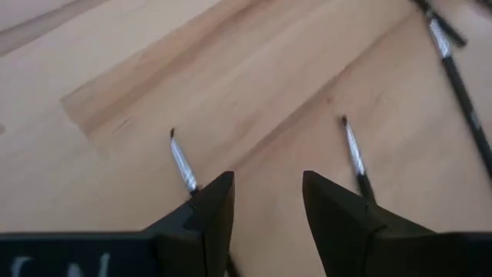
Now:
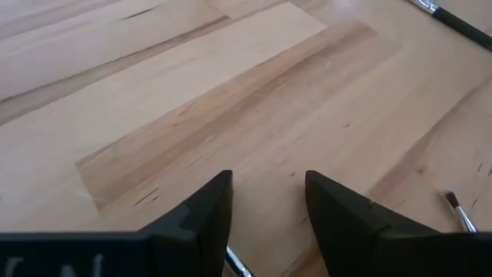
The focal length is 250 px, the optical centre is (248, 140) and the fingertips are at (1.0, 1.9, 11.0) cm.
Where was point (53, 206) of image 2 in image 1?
[49, 134]
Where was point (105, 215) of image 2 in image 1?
[92, 139]
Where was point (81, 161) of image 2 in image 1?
[64, 97]
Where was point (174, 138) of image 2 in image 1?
[138, 79]
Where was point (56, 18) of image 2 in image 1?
out of view
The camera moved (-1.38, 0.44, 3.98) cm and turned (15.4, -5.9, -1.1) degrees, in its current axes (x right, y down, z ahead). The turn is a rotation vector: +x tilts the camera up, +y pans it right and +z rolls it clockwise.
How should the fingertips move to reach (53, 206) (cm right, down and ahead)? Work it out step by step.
In image 1: (49, 134)
Lens distortion: small
Corrected for the turn = (49, 134) rotated by (-15.4, 5.9, 1.1) degrees = (83, 197)
Disparity in x = 83 − 53 = 30 px
Pixels from centre = 83 − 248 = -165 px
Depth = (focal length × move right − pixels from centre × move ahead) ÷ disparity = (250 × (-1.38) − (-165) × 3.98) ÷ 30 = (-345 − (-656.7)) ÷ 30 = 311.7 ÷ 30 = 10.4 cm
Right of the camera = (x − centre x) × depth ÷ focal length = (53 − 248) × 10.4 ÷ 250 = -8.1 cm
Down from the camera = (y − centre y) × depth ÷ focal length = (206 − 140) × 10.4 ÷ 250 = 2.7 cm
From the fingertips = (right, down, depth) − fingertips = (-8.1, 2.7, 10.4) − (1.0, 1.9, 11.0) = (-9.1, 0.8, -0.6) cm
Is that point where the fingertips would close? no
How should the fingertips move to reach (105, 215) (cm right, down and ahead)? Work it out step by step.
In image 1: (92, 139)
Lens distortion: small
Corrected for the turn = (92, 139) rotated by (-15.4, 5.9, 1.1) degrees = (121, 203)
Disparity in x = 121 − 105 = 16 px
Pixels from centre = 121 − 248 = -127 px
Depth = (focal length × move right − pixels from centre × move ahead) ÷ disparity = (250 × (-1.38) − (-127) × 3.98) ÷ 16 = (-345 − (-505.46)) ÷ 16 = 160.46 ÷ 16 = 10.0 cm
Right of the camera = (x − centre x) × depth ÷ focal length = (105 − 248) × 10.0 ÷ 250 = -5.7 cm
Down from the camera = (y − centre y) × depth ÷ focal length = (215 − 140) × 10.0 ÷ 250 = 3.0 cm
From the fingertips = (right, down, depth) − fingertips = (-5.7, 3.0, 10.0) − (1.0, 1.9, 11.0) = (-6.7, 1.1, -1.0) cm
Is that point where the fingertips would close? no
